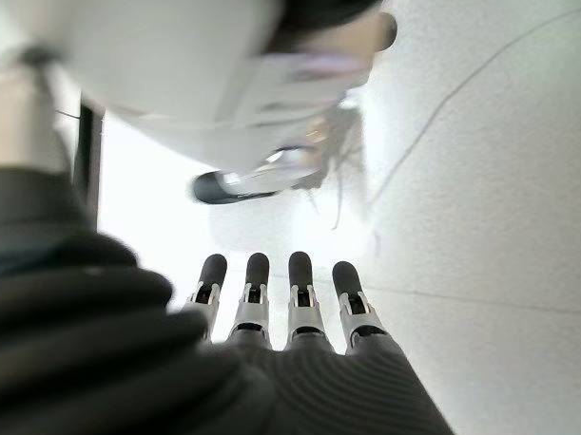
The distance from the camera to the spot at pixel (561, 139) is 60.1 centimetres.
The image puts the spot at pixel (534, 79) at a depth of 60.1 centimetres.
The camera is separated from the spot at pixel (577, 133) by 59.8 centimetres.
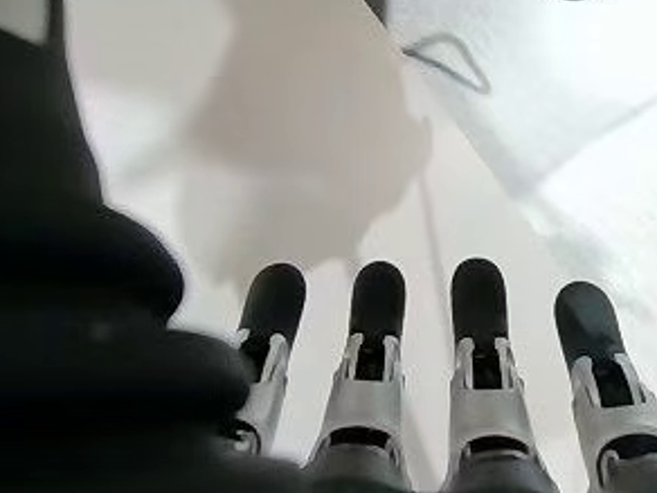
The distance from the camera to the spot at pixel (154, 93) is 21.1 centimetres.
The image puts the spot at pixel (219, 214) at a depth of 20.3 centimetres.
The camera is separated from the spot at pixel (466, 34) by 59.3 centimetres.
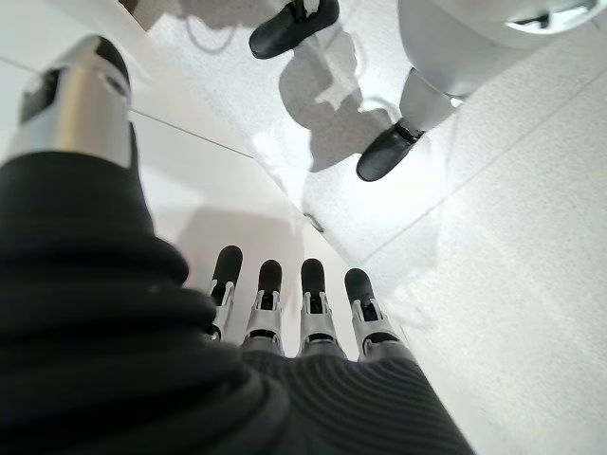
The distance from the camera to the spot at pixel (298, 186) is 60.9 centimetres.
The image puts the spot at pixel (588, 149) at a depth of 54.5 centimetres.
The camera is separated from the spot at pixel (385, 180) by 59.0 centimetres.
